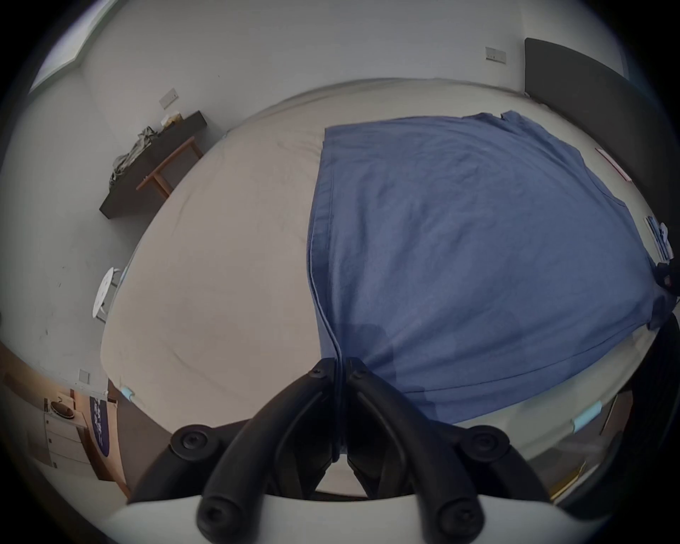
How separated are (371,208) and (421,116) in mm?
362

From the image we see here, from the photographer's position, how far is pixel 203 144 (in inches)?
42.91

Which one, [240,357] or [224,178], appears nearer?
[240,357]

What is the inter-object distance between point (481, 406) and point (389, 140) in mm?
395

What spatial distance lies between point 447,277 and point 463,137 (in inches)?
12.51

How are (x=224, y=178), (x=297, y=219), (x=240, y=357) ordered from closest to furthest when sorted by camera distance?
1. (x=240, y=357)
2. (x=297, y=219)
3. (x=224, y=178)

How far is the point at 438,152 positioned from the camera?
258mm

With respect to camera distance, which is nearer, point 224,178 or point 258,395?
point 258,395

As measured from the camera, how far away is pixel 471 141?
26.6cm

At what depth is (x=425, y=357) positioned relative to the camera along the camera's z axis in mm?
127

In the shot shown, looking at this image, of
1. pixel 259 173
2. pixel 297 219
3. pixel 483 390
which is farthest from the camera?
pixel 259 173

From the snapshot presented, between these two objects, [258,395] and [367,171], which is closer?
[258,395]

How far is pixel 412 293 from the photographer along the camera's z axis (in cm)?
15.7

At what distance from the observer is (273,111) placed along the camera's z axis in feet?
2.671

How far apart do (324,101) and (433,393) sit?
3.220 ft

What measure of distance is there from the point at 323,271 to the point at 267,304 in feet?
0.221

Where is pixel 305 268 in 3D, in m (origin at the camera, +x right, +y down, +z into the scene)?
(-0.037, -0.005, 0.207)

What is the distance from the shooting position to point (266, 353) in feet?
0.555

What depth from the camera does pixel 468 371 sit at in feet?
0.376

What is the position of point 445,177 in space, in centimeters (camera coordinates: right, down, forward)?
(13.8, -12.6, 22.3)

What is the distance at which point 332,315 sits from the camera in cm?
16.2

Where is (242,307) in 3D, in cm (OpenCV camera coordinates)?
(-10.6, 3.8, 20.1)

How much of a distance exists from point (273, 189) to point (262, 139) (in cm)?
36.9
